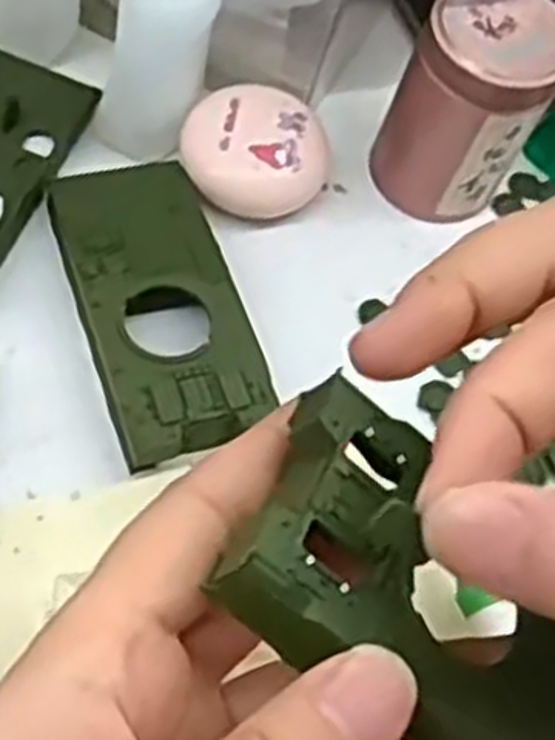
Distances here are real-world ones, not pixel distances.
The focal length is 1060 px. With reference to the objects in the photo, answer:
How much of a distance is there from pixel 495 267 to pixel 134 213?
16.6 cm

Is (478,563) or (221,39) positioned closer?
(478,563)

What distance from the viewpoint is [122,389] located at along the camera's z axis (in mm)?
301

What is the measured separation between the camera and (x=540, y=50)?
336 millimetres

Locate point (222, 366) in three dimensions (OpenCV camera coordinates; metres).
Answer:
(-0.016, -0.001, 0.308)

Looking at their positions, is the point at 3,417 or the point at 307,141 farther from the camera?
the point at 307,141

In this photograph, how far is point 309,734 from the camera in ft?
0.538

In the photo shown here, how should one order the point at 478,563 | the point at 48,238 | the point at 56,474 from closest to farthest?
the point at 478,563 < the point at 56,474 < the point at 48,238

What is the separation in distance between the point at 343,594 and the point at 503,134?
0.208m

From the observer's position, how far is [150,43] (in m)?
0.332

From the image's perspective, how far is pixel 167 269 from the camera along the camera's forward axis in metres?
0.324

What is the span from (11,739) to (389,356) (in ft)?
0.303

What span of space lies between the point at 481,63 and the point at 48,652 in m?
0.232

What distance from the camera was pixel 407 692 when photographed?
0.553ft

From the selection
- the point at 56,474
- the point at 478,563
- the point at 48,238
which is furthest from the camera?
the point at 48,238

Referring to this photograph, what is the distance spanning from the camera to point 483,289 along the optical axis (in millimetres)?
198

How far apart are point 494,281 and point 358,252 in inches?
7.32

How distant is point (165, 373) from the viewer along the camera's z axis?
0.302 m

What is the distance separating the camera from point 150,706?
0.558 feet

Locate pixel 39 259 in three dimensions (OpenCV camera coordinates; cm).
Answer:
(-7.5, -3.5, 33.4)

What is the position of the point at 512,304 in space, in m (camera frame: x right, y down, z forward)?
(0.042, -0.011, 0.200)

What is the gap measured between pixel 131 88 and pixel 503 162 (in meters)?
0.120
